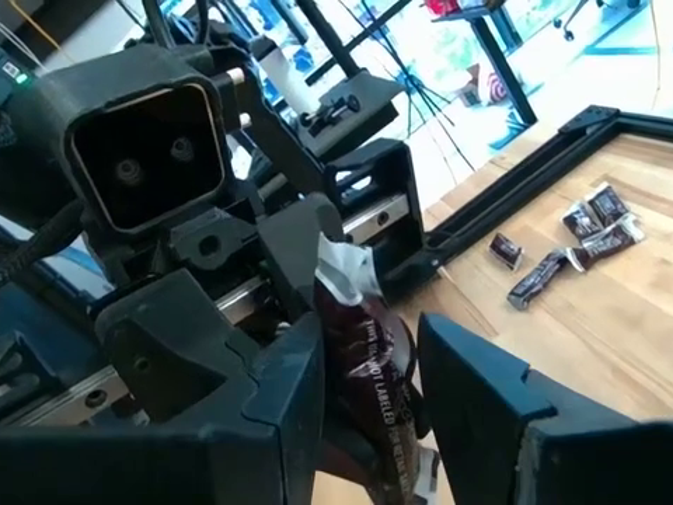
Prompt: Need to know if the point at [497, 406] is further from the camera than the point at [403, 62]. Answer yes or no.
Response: no

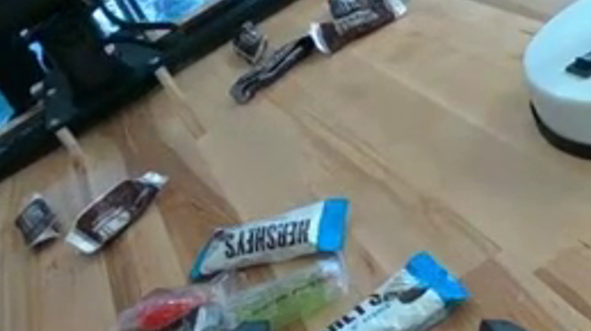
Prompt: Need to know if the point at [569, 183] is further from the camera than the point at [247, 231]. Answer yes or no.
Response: no

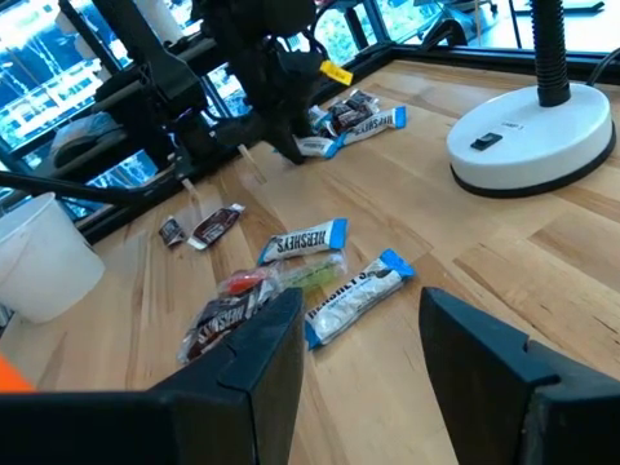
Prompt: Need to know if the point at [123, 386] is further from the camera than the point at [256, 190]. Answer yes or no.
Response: no

